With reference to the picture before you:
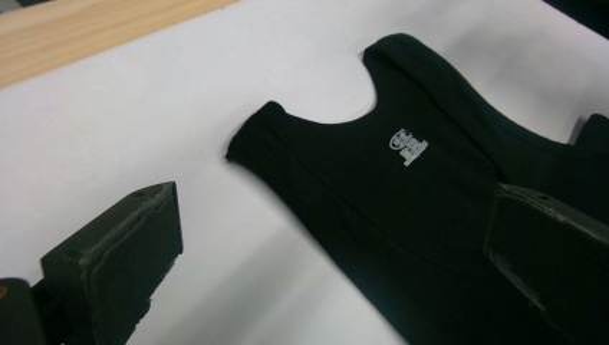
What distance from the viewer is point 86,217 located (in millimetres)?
160

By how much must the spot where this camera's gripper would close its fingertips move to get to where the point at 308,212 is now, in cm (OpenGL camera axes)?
(-0.8, -1.6, -7.1)

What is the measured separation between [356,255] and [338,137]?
0.273ft

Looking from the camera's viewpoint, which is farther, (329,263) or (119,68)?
(119,68)

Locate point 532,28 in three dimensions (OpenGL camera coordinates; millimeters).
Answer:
(275, 175, -373)

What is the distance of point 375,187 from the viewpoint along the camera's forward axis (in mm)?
205

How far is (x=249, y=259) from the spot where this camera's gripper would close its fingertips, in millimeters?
77

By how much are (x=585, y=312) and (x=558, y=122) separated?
301 millimetres

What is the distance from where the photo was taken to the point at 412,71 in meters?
0.27

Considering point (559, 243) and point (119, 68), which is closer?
point (559, 243)

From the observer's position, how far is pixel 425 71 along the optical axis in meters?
0.28

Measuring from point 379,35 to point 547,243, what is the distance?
0.896 ft

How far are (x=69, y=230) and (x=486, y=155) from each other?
0.28m

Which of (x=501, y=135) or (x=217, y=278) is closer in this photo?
(x=217, y=278)

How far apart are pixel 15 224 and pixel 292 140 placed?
0.498 feet

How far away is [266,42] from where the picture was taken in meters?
0.26

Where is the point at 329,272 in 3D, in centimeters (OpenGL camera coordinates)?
(1.4, -5.5, -17.3)

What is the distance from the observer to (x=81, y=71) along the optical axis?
0.20 m

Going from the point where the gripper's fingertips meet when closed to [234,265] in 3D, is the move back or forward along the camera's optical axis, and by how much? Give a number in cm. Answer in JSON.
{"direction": "forward", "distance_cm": 5.1}

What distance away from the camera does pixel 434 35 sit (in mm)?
320

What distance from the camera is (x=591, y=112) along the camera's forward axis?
31.2cm

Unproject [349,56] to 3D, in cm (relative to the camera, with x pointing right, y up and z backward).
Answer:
(3.9, 10.2, -27.3)

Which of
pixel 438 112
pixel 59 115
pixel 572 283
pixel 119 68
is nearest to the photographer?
pixel 572 283

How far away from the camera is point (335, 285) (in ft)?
0.56

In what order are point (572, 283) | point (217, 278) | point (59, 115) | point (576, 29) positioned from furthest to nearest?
point (576, 29), point (59, 115), point (217, 278), point (572, 283)

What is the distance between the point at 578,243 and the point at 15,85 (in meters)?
0.27

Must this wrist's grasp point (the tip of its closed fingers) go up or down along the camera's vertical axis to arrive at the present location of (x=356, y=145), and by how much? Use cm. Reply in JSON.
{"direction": "up", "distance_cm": 2.6}
